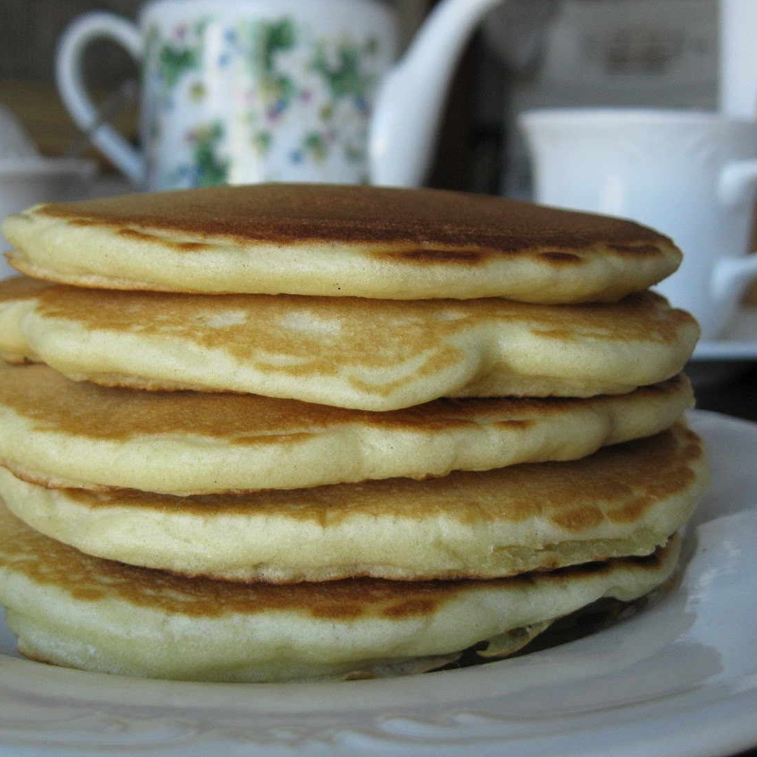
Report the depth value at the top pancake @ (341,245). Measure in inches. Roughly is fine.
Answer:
approximately 10 in
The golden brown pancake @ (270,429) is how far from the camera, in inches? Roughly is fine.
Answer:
approximately 10 in
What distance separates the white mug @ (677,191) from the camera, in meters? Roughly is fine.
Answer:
approximately 0.46 m
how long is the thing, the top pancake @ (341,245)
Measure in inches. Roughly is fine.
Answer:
approximately 5 in
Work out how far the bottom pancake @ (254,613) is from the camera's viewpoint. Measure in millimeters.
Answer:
approximately 257 mm
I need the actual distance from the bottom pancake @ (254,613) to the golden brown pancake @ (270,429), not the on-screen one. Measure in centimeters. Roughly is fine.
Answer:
approximately 3 cm
